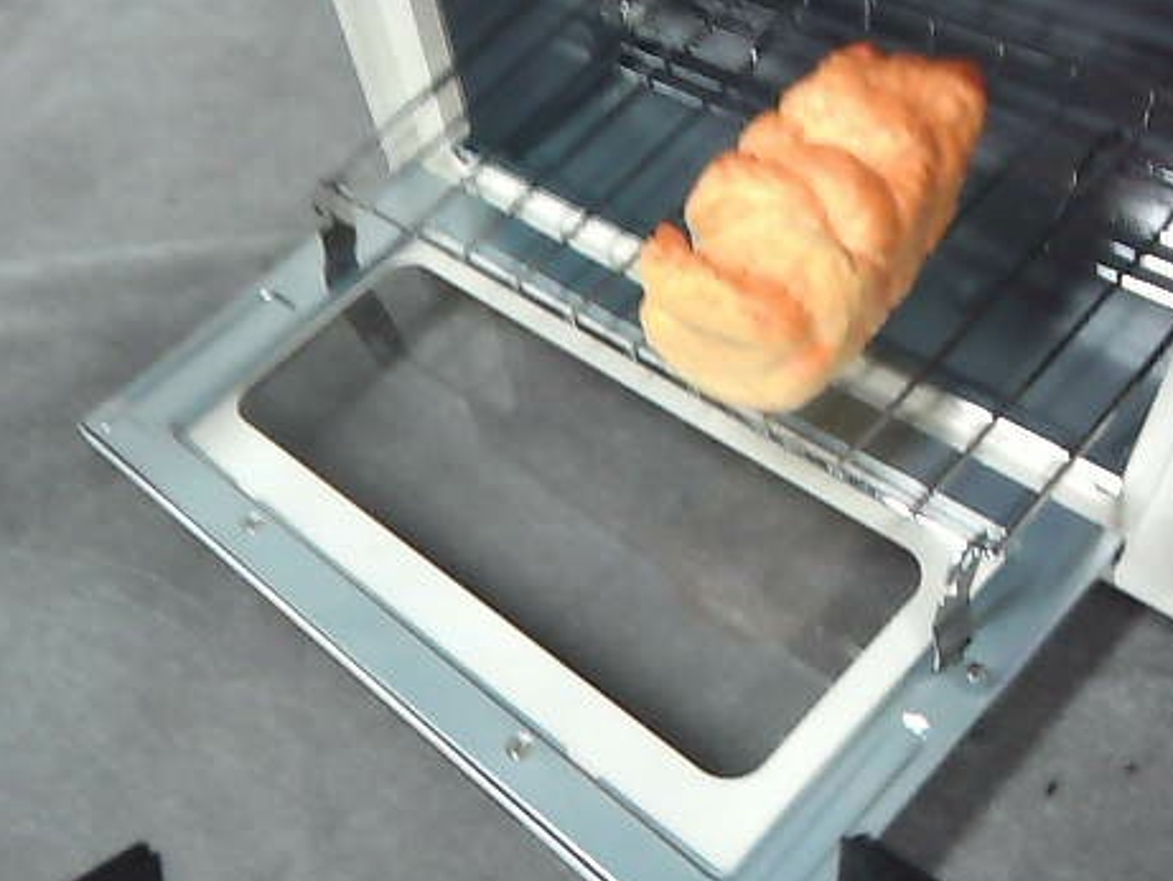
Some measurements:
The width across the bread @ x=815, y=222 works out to 60 millimeters.
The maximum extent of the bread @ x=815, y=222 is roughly 108 millimeters.
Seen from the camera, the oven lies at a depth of 372 millimeters.
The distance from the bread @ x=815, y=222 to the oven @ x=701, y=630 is 131 millimeters.
